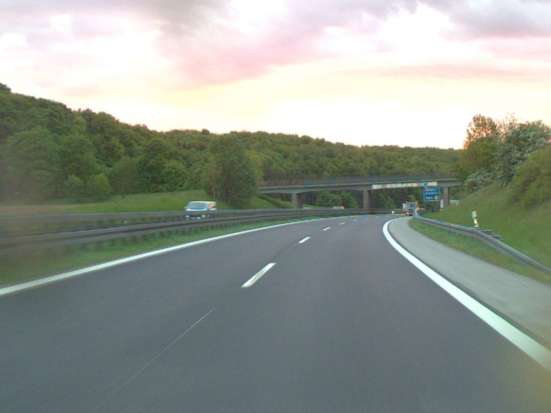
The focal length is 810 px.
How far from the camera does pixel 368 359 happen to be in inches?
318

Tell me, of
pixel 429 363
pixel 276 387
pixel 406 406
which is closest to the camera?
pixel 406 406

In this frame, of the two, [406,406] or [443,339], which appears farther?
[443,339]

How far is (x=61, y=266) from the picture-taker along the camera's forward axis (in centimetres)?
1847

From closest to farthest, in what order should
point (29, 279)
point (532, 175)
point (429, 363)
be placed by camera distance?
point (429, 363)
point (29, 279)
point (532, 175)

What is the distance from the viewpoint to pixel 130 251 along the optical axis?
24.3 metres

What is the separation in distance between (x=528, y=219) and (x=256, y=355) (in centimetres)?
3177

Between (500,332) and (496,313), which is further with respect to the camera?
(496,313)

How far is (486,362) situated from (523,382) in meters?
0.92

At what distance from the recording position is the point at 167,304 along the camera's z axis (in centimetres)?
1257

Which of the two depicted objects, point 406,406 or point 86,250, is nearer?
point 406,406

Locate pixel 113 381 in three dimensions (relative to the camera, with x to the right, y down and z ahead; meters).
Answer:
(-1.39, 1.44, 7.17)

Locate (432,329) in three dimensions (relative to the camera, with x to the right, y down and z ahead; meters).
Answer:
(1.96, 1.47, 10.00)

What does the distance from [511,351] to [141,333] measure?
4.25 metres

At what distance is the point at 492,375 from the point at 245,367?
2.30m

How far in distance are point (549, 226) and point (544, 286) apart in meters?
17.7

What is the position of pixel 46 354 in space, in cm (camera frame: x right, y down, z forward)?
(-228, 141, 839)

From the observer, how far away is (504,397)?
21.2 ft

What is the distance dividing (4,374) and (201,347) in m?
2.16

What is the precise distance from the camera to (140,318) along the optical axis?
1097 centimetres

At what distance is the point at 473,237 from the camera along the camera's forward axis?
3075 cm

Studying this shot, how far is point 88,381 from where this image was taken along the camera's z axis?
7197mm

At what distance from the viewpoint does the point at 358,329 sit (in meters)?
10.0
